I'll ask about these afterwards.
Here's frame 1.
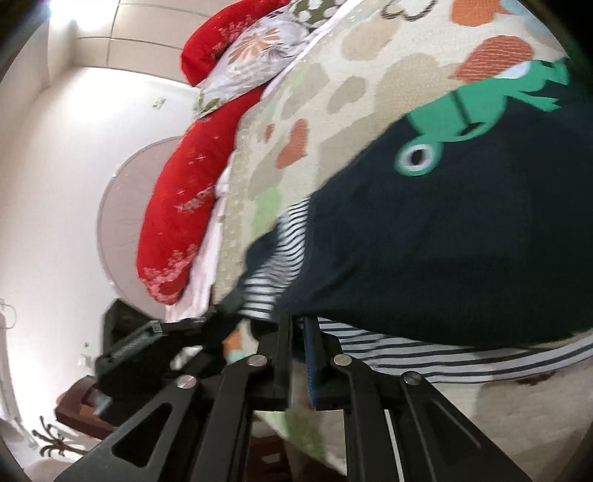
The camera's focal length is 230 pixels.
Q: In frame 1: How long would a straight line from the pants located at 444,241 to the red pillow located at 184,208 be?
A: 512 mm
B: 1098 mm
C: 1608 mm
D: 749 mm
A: D
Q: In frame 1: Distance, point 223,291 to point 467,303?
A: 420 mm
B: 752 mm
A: A
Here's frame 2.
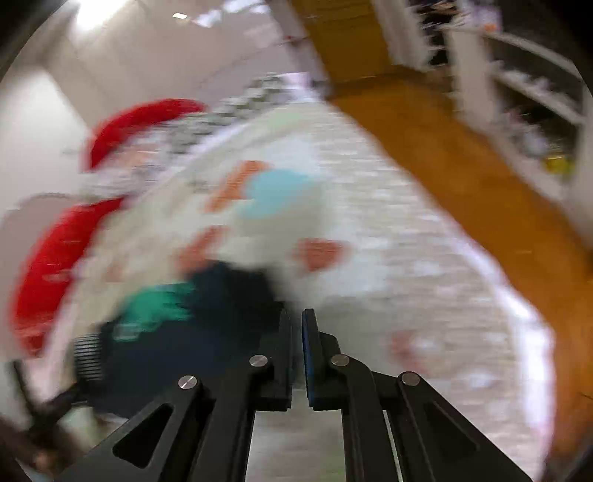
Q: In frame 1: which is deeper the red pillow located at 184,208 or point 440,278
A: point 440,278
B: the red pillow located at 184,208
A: B
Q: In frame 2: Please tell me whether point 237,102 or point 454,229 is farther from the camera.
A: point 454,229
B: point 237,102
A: B
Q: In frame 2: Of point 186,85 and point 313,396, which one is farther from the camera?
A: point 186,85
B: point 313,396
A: A
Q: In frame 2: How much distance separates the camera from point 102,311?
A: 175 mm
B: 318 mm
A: B
